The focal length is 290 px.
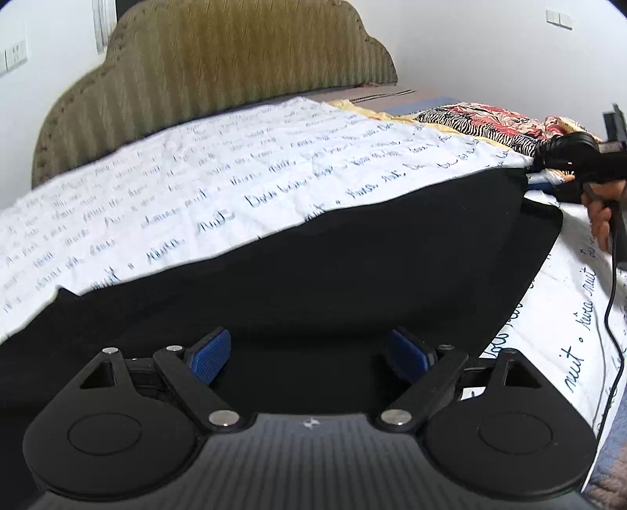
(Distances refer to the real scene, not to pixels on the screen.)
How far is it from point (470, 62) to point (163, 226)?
6.560 ft

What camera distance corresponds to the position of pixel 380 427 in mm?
57

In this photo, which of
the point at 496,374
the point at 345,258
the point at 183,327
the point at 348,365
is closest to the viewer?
the point at 496,374

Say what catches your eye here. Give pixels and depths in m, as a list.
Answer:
- padded green headboard (220,79): 0.984 m
- black pants (314,259): 0.223 m

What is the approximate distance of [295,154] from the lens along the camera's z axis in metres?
0.429

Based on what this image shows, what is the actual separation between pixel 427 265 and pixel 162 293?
203 mm

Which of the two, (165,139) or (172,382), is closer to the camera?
(172,382)

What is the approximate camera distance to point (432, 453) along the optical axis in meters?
0.046

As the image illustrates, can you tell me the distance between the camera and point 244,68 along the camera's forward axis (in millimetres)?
1031

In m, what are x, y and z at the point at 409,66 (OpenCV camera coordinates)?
(0.709, -1.400, 1.681)

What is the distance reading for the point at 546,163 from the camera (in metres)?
0.244

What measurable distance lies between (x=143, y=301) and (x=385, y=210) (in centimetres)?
22.5

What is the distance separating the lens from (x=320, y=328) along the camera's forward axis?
0.566 feet

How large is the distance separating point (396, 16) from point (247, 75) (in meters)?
1.348

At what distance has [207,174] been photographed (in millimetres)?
390

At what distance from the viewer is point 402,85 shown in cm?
179.3

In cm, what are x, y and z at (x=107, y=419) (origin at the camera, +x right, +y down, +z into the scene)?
(-4.7, 3.7, 4.8)

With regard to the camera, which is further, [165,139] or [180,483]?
[165,139]
